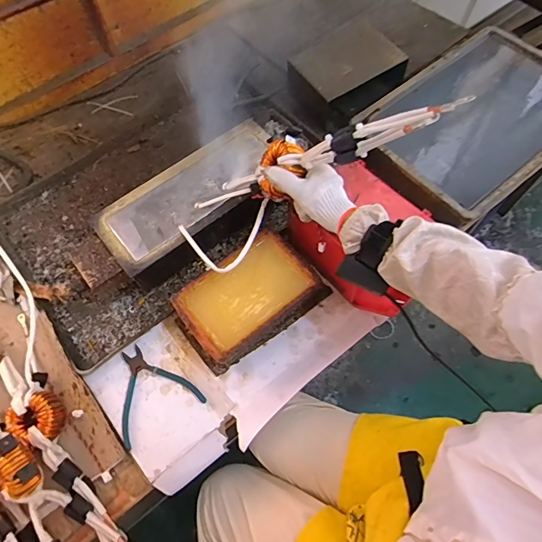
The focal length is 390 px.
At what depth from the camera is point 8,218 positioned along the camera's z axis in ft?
2.487

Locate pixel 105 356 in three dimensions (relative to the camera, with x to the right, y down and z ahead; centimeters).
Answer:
(-26.4, 13.7, 62.4)

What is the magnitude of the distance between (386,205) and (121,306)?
18.36 inches

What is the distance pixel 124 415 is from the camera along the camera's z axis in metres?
0.594

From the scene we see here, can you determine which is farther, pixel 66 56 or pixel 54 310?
pixel 66 56

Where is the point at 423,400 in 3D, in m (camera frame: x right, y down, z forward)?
(0.530, 0.449, 1.358)

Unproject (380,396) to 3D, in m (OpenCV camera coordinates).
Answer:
(0.388, 0.444, 1.391)

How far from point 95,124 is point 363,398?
1.187 meters

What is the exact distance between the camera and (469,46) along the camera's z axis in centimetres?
86.5

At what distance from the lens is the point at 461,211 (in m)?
0.661

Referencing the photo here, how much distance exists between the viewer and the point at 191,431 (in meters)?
0.578

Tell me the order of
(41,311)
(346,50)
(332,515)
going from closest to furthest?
(332,515)
(41,311)
(346,50)

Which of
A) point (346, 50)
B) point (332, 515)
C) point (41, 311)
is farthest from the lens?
point (346, 50)

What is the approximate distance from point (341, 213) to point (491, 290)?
21.8 centimetres

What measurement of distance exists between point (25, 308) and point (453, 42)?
1116 mm

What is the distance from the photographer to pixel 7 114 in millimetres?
866

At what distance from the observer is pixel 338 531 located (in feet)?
1.785

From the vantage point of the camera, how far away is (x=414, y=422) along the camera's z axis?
23.67 inches

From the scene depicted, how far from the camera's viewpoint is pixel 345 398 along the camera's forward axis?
55.27 inches

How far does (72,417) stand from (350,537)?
44.3cm

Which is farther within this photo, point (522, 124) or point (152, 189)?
point (522, 124)

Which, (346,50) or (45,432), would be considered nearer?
(45,432)

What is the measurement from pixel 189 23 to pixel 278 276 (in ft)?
2.509
